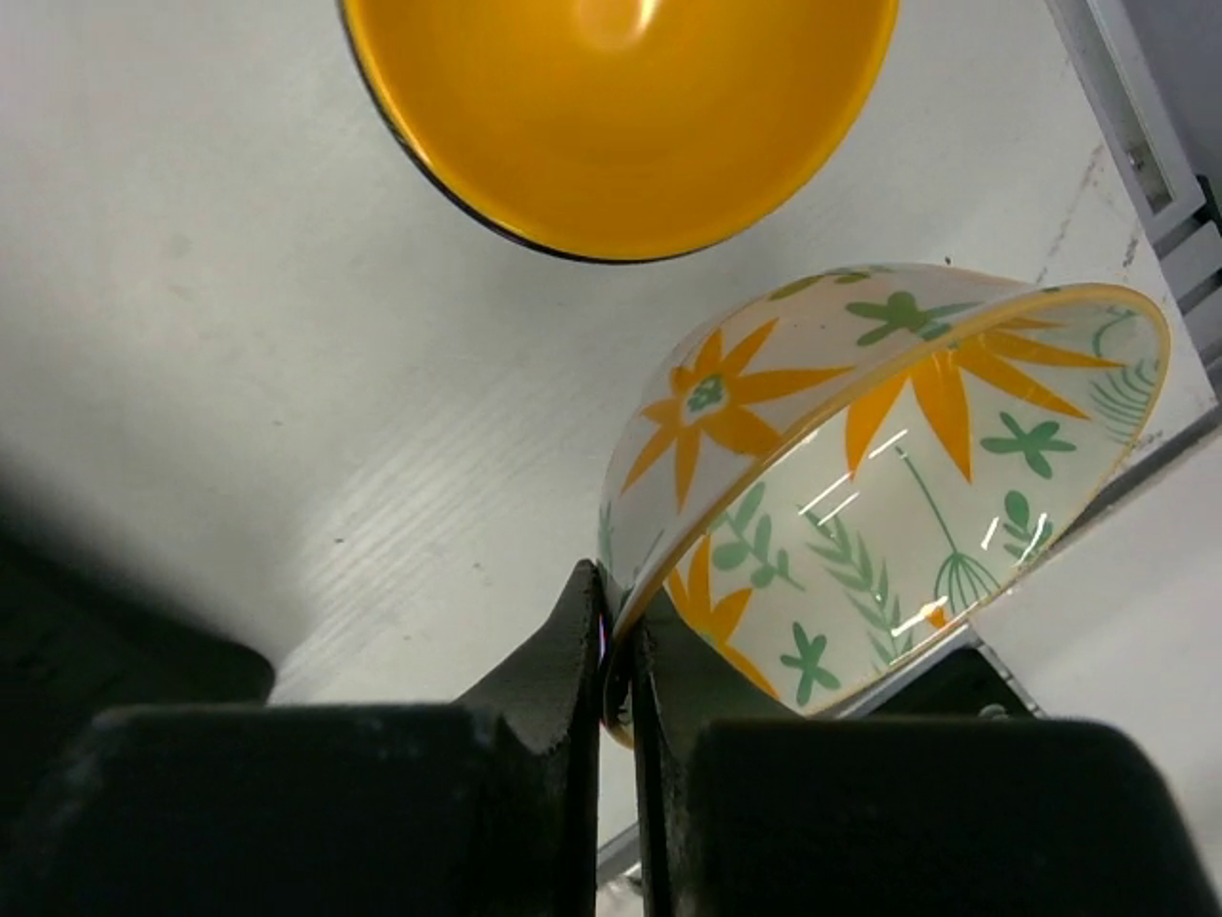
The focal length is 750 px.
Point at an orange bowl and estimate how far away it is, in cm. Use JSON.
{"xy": [611, 115], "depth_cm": 20.0}
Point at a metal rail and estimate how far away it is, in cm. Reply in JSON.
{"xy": [1146, 134], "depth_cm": 27.1}
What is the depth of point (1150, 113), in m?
0.27
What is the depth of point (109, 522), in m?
0.25
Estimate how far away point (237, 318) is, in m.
0.23
